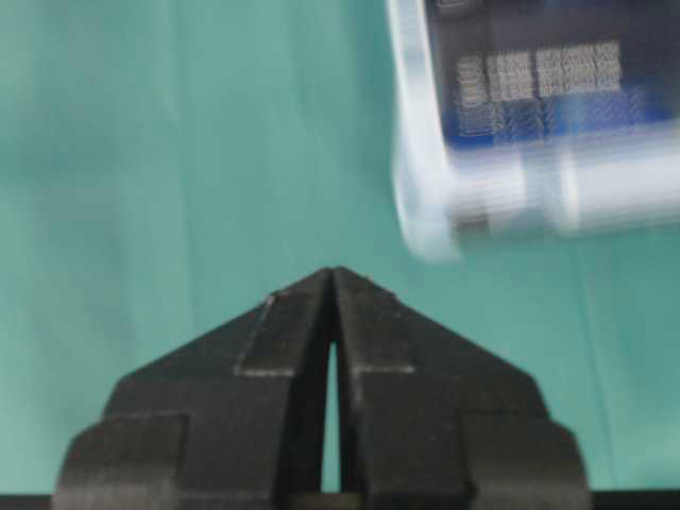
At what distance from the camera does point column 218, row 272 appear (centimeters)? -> ~43.7 cm.
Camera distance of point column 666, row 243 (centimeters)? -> ~42.2 cm.
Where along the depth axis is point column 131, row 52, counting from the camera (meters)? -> ~0.468 m.
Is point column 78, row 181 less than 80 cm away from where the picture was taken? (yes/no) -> Yes.
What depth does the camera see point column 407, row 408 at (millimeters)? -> ~82 mm.
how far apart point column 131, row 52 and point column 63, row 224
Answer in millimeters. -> ~126 mm.
